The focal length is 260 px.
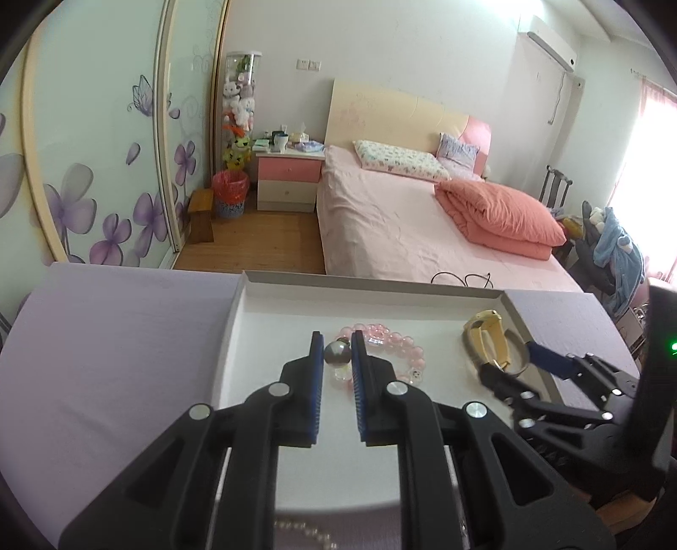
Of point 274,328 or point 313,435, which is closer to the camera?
point 313,435

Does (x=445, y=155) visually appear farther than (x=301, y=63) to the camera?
Yes

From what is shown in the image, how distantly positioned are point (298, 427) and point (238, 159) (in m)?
1.952

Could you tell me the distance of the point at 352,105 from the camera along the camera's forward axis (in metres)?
1.626

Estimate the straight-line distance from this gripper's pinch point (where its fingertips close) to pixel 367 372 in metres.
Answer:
0.046

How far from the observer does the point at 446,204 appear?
1343mm

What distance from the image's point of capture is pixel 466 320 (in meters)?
0.288

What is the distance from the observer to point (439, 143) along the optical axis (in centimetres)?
185.6

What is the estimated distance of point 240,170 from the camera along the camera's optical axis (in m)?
1.692

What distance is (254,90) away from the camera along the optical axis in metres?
1.495

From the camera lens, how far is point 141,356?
18.3 centimetres

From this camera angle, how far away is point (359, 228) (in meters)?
1.022

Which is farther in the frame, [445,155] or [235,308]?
[445,155]

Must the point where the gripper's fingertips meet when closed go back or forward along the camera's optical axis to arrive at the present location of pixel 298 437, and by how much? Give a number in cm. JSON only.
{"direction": "back", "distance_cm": 7.0}

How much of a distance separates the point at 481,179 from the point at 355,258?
176.7cm

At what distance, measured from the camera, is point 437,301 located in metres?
0.289

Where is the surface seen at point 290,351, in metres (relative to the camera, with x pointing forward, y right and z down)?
(0.224, -0.042, 0.067)

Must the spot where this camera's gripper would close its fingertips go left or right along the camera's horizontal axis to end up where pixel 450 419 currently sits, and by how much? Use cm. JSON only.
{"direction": "right", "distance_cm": 3.4}

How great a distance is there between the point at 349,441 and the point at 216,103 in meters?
2.103

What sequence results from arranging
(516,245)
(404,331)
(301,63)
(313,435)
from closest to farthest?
(313,435)
(404,331)
(516,245)
(301,63)

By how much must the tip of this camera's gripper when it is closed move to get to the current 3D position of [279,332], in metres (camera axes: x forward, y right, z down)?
(0.106, -0.054, 0.018)

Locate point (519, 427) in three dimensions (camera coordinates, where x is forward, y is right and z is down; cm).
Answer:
(9.3, 9.5, 7.9)

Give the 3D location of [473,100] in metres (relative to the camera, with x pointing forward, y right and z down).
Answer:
(1.664, 1.201, -1.547)

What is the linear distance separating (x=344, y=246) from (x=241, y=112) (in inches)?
50.23

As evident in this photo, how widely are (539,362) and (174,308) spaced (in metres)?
0.352

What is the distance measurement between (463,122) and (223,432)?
2.449 meters

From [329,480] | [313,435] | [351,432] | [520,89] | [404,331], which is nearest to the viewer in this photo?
[313,435]
